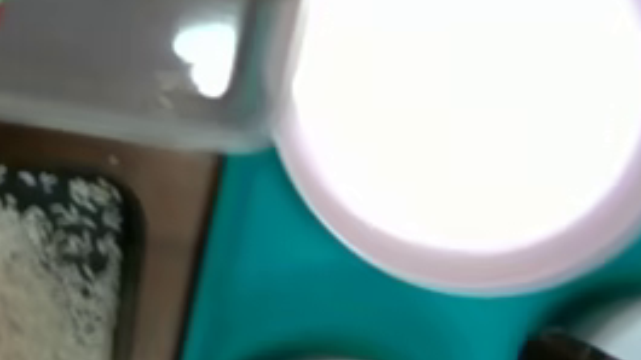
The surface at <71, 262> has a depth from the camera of 14.2 in.
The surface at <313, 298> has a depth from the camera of 15.2 in.
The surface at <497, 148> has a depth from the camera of 15.3 in.
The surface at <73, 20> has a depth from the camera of 13.6 in.
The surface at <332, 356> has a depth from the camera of 15.4 in.
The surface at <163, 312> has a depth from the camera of 14.6 in.
